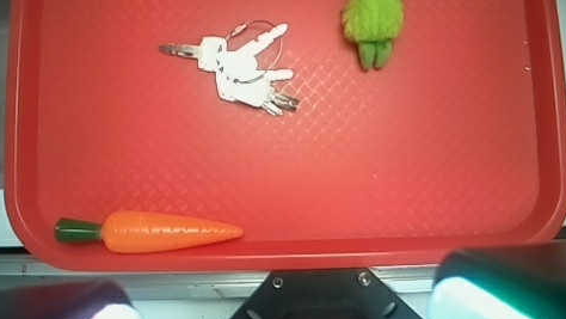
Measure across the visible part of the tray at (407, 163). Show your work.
Actual size ≈ 41.5 cm
Edge pixels: (8, 74), (563, 74)
Size in pixels = 563 - 8 = 555 px
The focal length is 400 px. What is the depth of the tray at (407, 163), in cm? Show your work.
Distance from the camera = focal length × actual size / size in pixels = 400 × 41.5 / 555 = 29.9 cm
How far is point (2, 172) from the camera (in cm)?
29.6
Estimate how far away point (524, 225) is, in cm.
28.8
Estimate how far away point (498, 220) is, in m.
0.290
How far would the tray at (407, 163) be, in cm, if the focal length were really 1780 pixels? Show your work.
Distance from the camera = focal length × actual size / size in pixels = 1780 × 41.5 / 555 = 133.1 cm
